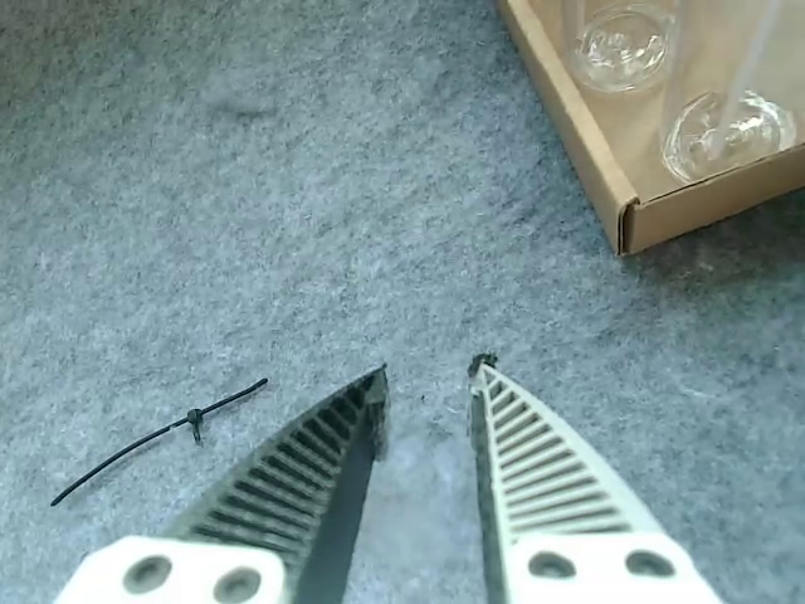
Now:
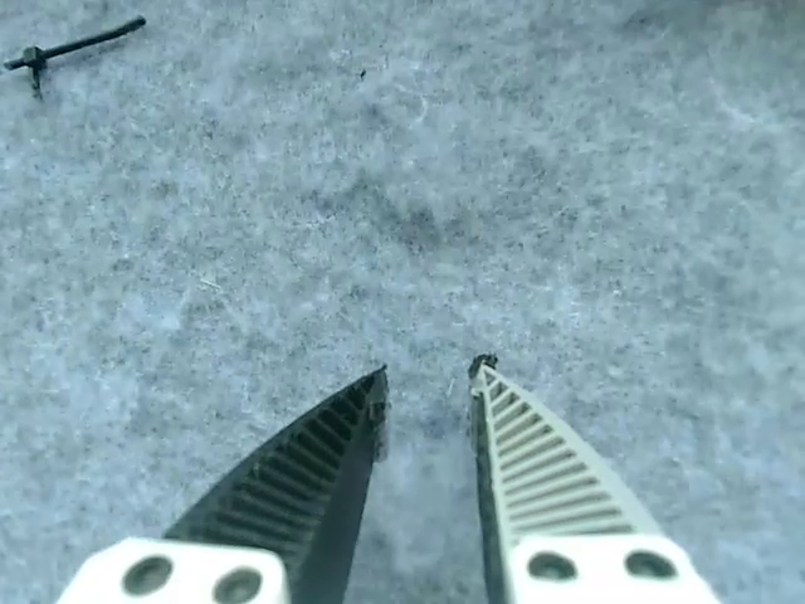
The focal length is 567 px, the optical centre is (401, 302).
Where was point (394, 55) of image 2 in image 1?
[441, 381]
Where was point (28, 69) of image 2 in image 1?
[189, 422]
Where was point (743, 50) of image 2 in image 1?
[688, 344]
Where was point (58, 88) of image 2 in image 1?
[212, 434]
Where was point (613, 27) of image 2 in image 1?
[589, 341]
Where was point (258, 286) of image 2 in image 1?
[373, 569]
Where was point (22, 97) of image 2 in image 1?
[187, 443]
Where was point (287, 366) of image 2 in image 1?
out of view
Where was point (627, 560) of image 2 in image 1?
on the gripper
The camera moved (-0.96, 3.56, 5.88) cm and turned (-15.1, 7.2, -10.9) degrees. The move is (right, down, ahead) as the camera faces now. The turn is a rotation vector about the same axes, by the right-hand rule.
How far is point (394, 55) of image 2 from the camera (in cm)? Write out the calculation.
Match in image 1: (441, 381)
Lens distortion: small
With the camera's turn undone = (441, 381) rotated by (15.1, -7.2, 10.9) degrees = (368, 231)
Shift in y = 231 - 55 = 176 px
Pixels from centre = 231 - 302 = -71 px
Depth = (focal length * move down - pixels from centre * move ahead) / shift = (567 * 3.56 - (-71) * 5.88) / 176 = (2018.52 - (-417.48)) / 176 = 2436 / 176 = 13.8 cm
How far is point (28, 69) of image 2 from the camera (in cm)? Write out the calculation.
Match in image 1: (189, 422)
Lens distortion: small
With the camera's turn undone = (189, 422) rotated by (15.1, -7.2, 10.9) degrees = (101, 223)
Shift in y = 223 - 69 = 154 px
Pixels from centre = 223 - 302 = -79 px
Depth = (focal length * move down - pixels from centre * move ahead) / shift = (567 * 3.56 - (-79) * 5.88) / 154 = (2018.52 - (-464.52)) / 154 = 2483.04 / 154 = 16.1 cm
